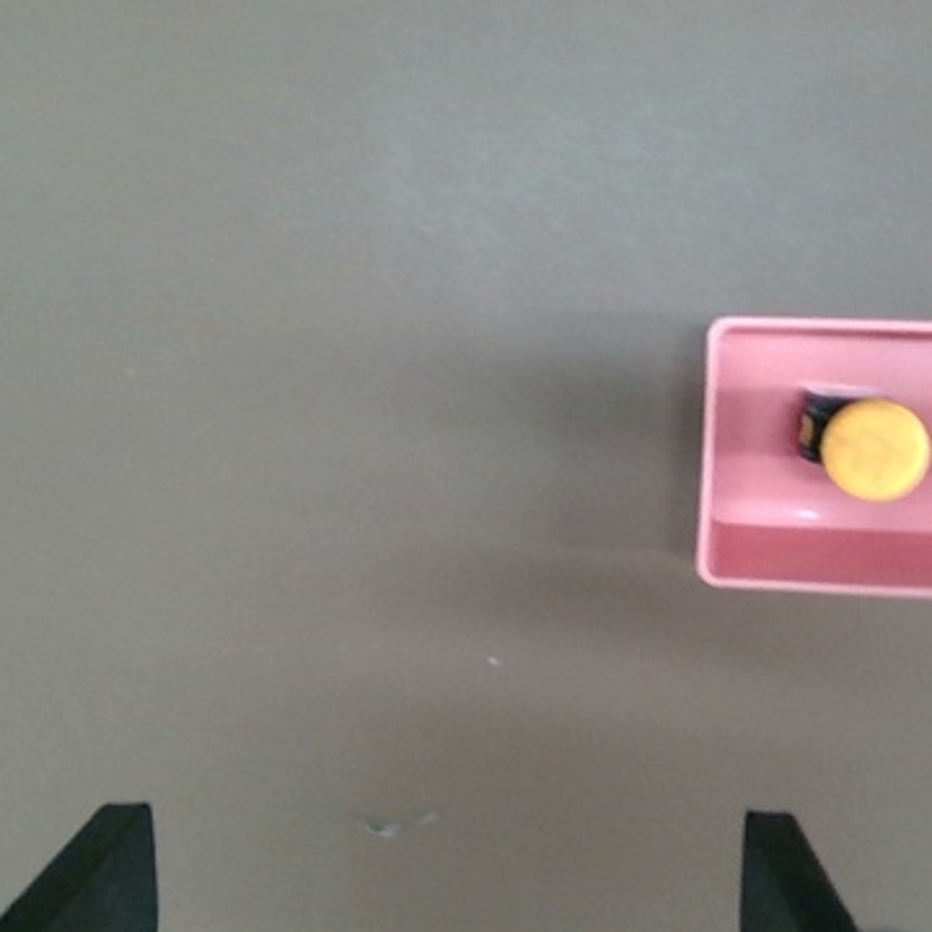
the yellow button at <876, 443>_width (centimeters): 4
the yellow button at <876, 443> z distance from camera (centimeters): 38
